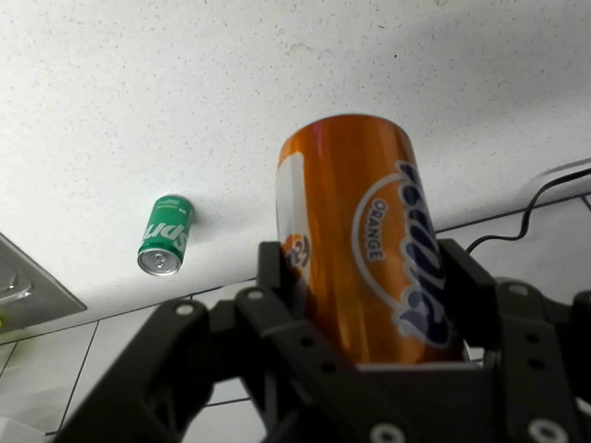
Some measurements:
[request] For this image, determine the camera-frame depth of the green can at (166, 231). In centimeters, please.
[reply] 54.8cm
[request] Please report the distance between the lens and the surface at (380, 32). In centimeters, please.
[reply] 46.0cm
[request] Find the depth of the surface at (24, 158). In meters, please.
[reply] 0.564m
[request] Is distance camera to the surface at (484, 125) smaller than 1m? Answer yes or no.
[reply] yes
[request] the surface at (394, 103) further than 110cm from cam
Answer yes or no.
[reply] no
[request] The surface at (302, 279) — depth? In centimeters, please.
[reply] 13.9cm
